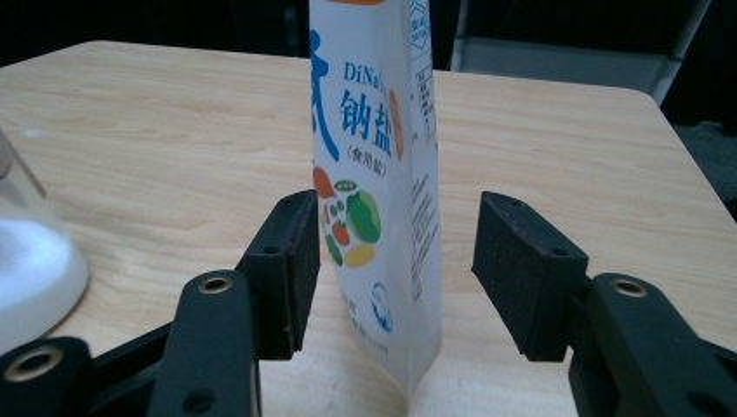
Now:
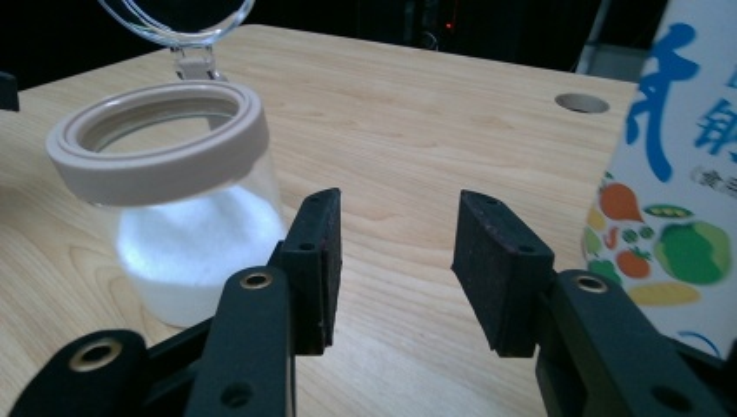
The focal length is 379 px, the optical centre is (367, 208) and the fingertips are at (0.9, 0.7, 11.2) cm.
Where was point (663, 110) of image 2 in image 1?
[321, 101]
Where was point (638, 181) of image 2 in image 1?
[326, 163]
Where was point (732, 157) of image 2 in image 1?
[361, 135]
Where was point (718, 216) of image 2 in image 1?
[367, 184]
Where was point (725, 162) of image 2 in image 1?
[360, 140]
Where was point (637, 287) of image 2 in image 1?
[347, 253]
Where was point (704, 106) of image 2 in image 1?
[339, 96]
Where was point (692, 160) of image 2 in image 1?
[345, 141]
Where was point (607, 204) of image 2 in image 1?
[318, 186]
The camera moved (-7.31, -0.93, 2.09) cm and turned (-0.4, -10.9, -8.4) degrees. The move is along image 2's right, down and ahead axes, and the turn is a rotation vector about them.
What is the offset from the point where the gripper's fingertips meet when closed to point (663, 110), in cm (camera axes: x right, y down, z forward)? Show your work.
Same point in image 1: (321, 101)
Lens distortion: small
Corrected for the turn = (321, 101) rotated by (0.4, 10.9, 8.4) degrees = (409, 98)
Parallax in x = 409 - 663 = -254 px
Pixels from centre = 409 - 367 = 42 px
Depth = (focal length · move right - pixels from centre · move ahead) / parallax = (379 · (-7.31) - 42 · 2.09) / (-254) = (-2770.49 - 87.78) / (-254) = -2858.27 / (-254) = 11.3 cm
Right of the camera = (x - centre x) · depth / focal length = (663 - 367) · 11.3 / 379 = 8.8 cm
Down from the camera = (y - centre y) · depth / focal length = (110 - 208) · 11.3 / 379 = -2.9 cm
From the fingertips = (right, down, depth) - fingertips = (8.8, -2.9, 11.3) - (0.9, 0.7, 11.2) = (7.9, -3.6, 0.1) cm
Is that point where the fingertips would close? no
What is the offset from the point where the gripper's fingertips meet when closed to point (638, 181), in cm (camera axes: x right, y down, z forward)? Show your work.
Same point in image 1: (326, 163)
Lens distortion: small
Corrected for the turn = (326, 163) rotated by (0.4, 10.9, 8.4) degrees = (405, 160)
Parallax in x = 405 - 638 = -233 px
Pixels from centre = 405 - 367 = 38 px
Depth = (focal length · move right - pixels from centre · move ahead) / parallax = (379 · (-7.31) - 38 · 2.09) / (-233) = (-2770.49 - 79.42) / (-233) = -2849.91 / (-233) = 12.2 cm
Right of the camera = (x - centre x) · depth / focal length = (638 - 367) · 12.2 / 379 = 8.7 cm
Down from the camera = (y - centre y) · depth / focal length = (181 - 208) · 12.2 / 379 = -0.9 cm
From the fingertips = (right, down, depth) - fingertips = (8.7, -0.9, 12.2) - (0.9, 0.7, 11.2) = (7.8, -1.6, 1.0) cm
Is that point where the fingertips would close? no
